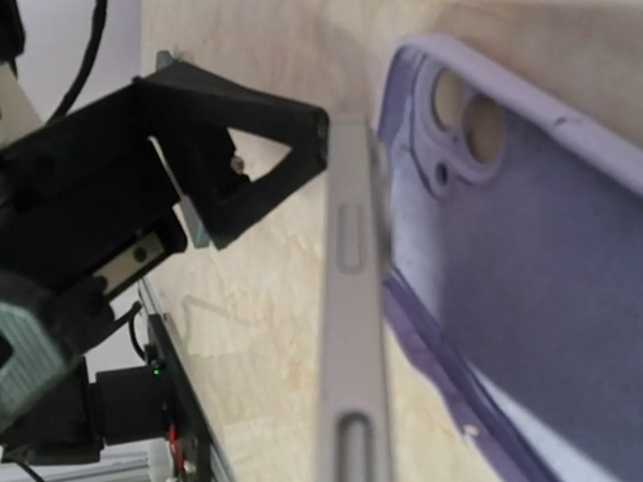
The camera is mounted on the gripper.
From where the picture was taken, the point at (404,304) is about 18 cm away.
Seen from the camera, the point at (544,209) lies at a depth of 13 cm.
The front-to-back separation from the point at (367,193) back to the point at (65,261) is 11 cm.
By my estimate, the point at (621,411) is 12 cm from the camera.
A string stretched from the point at (65,261) to the point at (46,160) would measure 3 cm.
Between the point at (46,160) and the point at (474,185), the one that comes first in depth is the point at (474,185).
